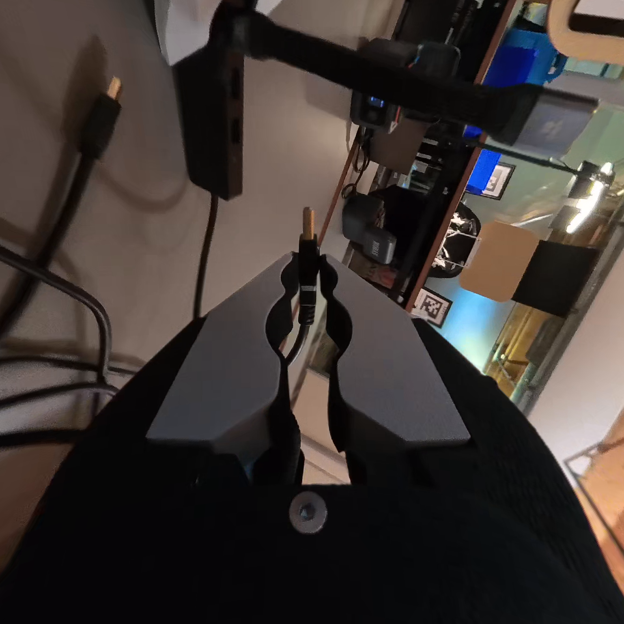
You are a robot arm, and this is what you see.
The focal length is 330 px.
[request] So which is further, the spot at [296, 153] or the spot at [376, 335]?
[reply] spot at [296, 153]
[request] From the camera's viewpoint, is the spot at [205, 412] closer in than the spot at [610, 296]? Answer yes or no.
[reply] Yes.
[request] which is deeper the spot at [552, 383] or the spot at [421, 174]
[reply] spot at [421, 174]
[request] If I'm looking through this camera, how far away is the spot at [252, 332] in mm? Digits only.
[reply] 92
[request] I want to know how far the spot at [376, 335] is from the spot at [205, 412]. Report lengths in mm. Digits only.
[reply] 47
